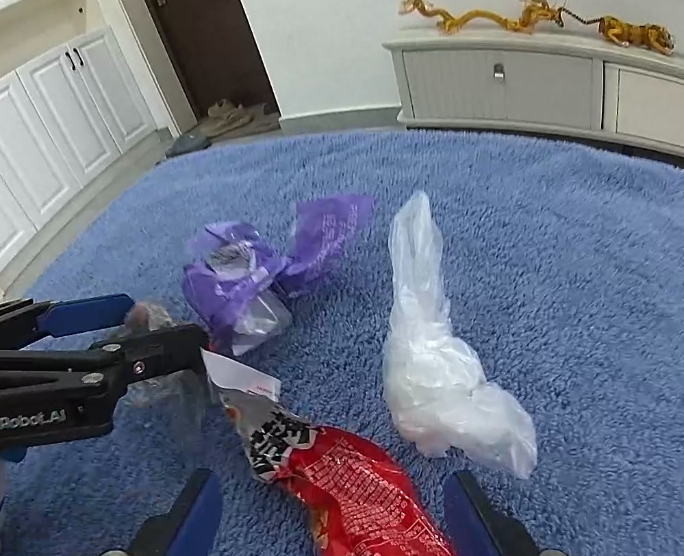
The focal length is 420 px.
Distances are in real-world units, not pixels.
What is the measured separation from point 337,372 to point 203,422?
6.2 cm

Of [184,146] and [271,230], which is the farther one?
[184,146]

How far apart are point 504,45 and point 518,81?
0.394 feet

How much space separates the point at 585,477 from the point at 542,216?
148mm

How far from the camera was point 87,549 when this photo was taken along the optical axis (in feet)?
0.417

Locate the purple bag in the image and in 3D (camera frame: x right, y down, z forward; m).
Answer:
(258, 284), at (-0.036, 0.002, 0.179)

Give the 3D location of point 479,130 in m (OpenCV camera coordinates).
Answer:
(0.439, -0.498, 1.268)

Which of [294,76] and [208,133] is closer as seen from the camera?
[294,76]

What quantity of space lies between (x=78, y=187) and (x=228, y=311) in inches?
94.60

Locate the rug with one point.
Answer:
(648, 305)

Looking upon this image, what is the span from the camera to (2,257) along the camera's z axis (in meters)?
1.604

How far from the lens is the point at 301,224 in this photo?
199 mm

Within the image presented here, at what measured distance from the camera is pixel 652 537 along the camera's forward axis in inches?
3.41

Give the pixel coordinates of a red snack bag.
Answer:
[368,510]

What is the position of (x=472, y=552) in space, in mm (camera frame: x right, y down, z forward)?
(31, 61, 77)

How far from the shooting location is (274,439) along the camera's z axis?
0.444 ft

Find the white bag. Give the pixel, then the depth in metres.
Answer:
(443, 359), 0.123 metres

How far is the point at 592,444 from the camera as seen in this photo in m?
0.118

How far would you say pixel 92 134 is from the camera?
2050 millimetres

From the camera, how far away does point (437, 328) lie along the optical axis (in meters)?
0.135

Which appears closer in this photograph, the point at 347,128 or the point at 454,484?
the point at 454,484
